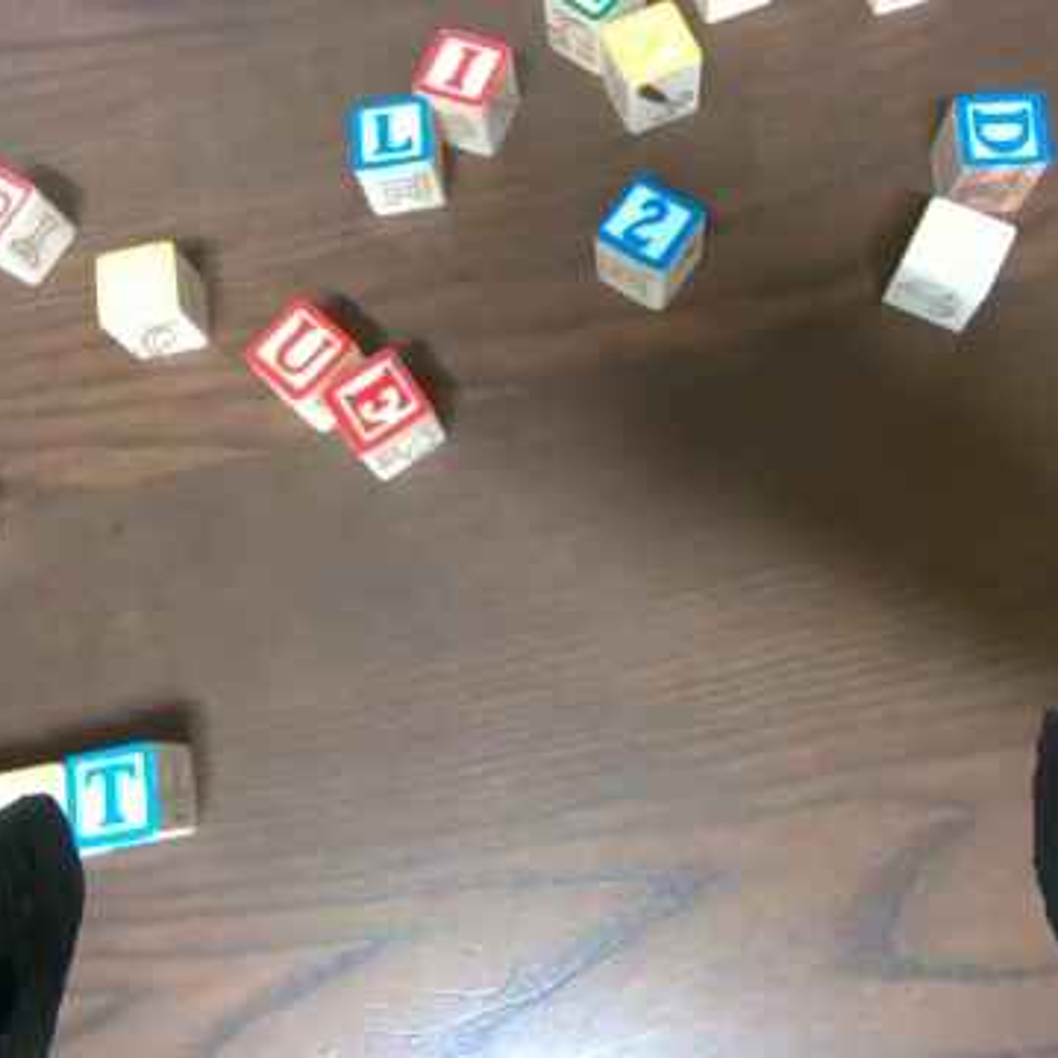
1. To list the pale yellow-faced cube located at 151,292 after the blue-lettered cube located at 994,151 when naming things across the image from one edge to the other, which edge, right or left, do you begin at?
right
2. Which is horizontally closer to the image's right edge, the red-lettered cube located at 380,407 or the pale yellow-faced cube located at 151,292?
the red-lettered cube
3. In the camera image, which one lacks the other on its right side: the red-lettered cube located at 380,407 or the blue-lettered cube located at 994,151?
the blue-lettered cube
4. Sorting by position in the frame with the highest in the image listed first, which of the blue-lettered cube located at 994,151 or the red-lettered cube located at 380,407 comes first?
the blue-lettered cube
